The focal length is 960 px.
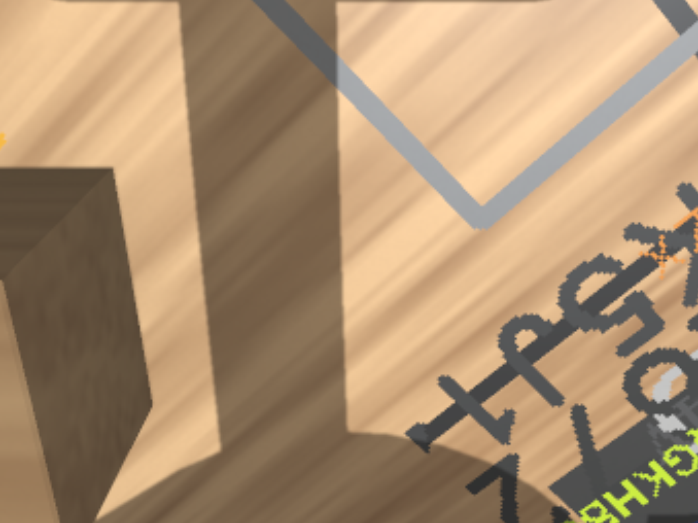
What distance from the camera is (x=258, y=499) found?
0.135 m

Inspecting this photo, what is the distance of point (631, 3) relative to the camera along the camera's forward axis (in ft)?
0.342

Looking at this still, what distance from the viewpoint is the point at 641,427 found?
0.125m

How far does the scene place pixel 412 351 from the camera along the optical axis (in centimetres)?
12.3

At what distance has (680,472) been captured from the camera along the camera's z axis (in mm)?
127

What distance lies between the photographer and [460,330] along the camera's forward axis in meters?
0.122

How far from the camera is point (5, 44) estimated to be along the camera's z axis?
0.370 ft

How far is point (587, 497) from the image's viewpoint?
0.130 meters

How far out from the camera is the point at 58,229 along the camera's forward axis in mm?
100
